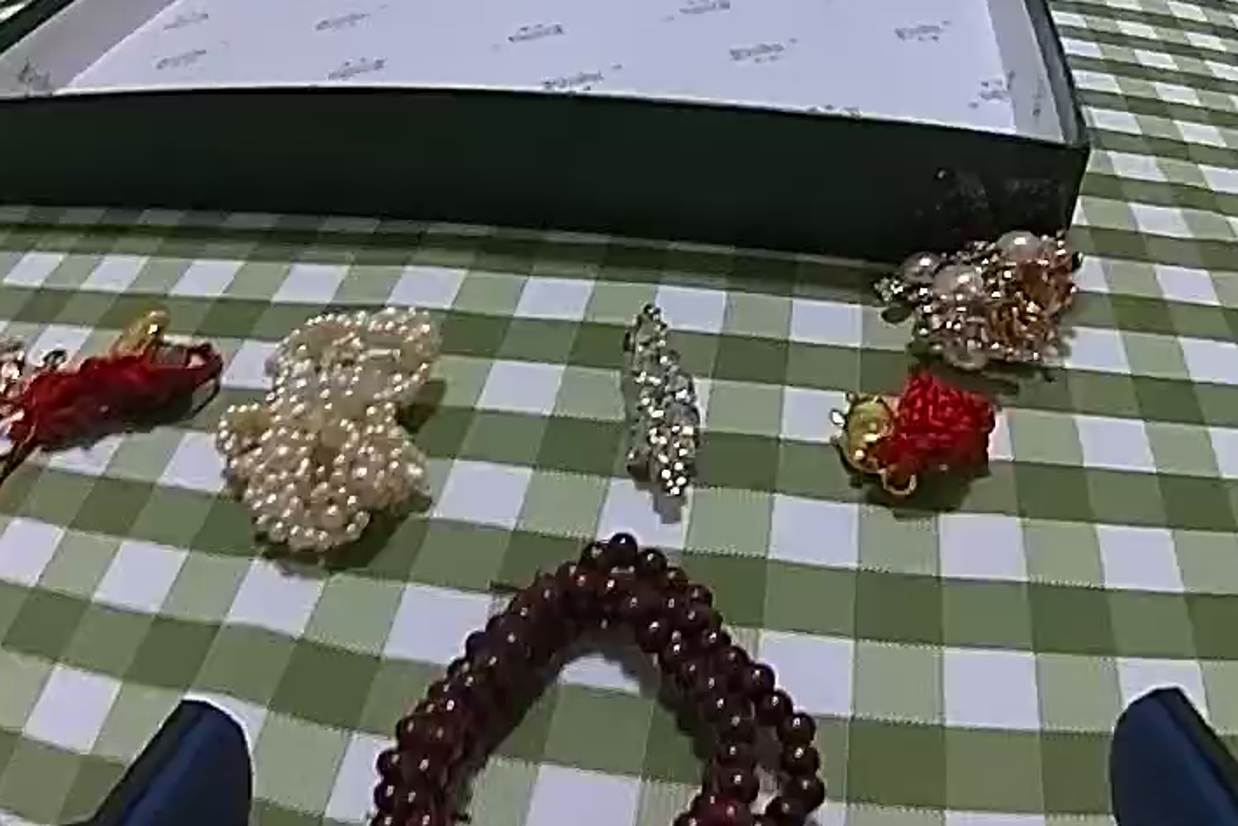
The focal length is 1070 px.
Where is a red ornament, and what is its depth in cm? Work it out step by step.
Position in the image: (921, 425)
Opposite edges: (841, 460), (994, 405)
Span in the image = √((994 - 841)² + (460 - 405)²) = 163 px
True span ≈ 2.9 cm
Distance = focal length × true span / span in the image = 1070 × 2.9 / 163 = 19.0 cm
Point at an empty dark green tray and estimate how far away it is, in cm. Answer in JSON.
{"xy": [432, 154], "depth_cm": 23.5}
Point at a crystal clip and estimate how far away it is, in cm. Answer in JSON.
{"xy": [662, 390], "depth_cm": 19.3}
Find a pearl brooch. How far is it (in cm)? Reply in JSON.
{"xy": [982, 294], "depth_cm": 19.9}
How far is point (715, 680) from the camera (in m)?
0.15
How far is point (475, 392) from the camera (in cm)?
20.5
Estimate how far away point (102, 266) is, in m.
0.24
